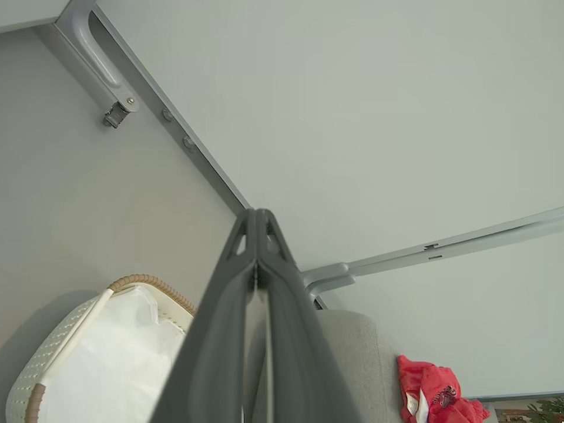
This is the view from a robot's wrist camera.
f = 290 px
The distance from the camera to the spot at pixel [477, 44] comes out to 57.3 centimetres.
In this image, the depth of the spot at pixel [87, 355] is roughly 37.4 centimetres.
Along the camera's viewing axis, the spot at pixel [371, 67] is 62.9 centimetres out.
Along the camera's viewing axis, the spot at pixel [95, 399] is 36.6 centimetres out.
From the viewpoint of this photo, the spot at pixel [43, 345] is 34.2 centimetres away.
